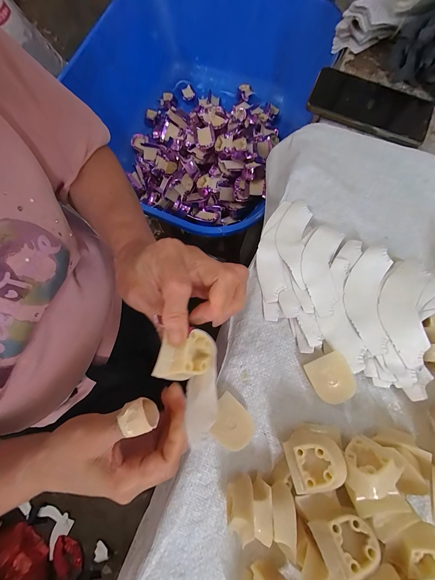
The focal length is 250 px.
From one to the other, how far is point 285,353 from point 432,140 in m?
0.366

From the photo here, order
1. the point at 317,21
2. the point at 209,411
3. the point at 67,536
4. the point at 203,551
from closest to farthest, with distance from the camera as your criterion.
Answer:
the point at 209,411
the point at 203,551
the point at 317,21
the point at 67,536

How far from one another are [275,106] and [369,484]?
0.778m

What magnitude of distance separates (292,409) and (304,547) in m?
0.103

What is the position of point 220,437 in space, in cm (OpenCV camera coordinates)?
(0.2, 14.4, 24.0)

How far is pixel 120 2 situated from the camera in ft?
1.794

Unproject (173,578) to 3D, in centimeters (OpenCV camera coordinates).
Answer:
(-4.0, 26.4, 22.6)

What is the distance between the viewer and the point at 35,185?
19.7 cm

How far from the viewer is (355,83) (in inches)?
14.53

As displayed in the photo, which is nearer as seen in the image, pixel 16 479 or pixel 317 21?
pixel 16 479

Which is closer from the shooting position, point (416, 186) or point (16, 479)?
point (16, 479)

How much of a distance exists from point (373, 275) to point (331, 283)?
41mm

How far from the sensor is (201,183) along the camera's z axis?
47.0 centimetres

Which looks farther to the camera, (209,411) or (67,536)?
(67,536)

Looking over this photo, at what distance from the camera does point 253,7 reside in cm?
58.9

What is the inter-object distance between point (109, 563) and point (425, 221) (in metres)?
1.263

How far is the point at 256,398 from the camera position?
0.863ft

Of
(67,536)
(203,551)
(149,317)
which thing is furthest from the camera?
(67,536)

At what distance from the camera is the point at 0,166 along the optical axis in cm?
17.4

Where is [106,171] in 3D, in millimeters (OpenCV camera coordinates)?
(-119, -127, 265)

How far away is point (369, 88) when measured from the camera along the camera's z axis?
36.6 centimetres

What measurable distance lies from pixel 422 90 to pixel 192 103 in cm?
52.5

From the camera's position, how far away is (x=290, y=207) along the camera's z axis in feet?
1.021
